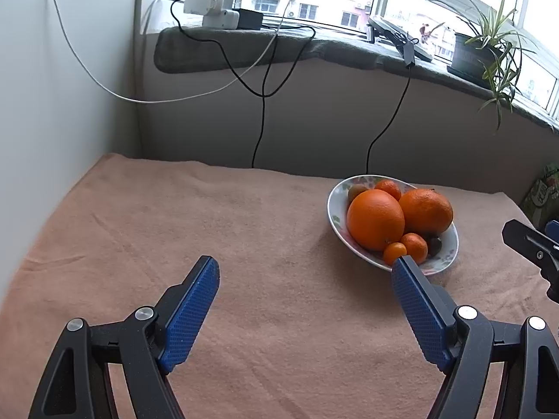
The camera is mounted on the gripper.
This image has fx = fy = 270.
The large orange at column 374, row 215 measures 6.3 cm across.
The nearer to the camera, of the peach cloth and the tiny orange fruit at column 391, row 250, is the peach cloth.
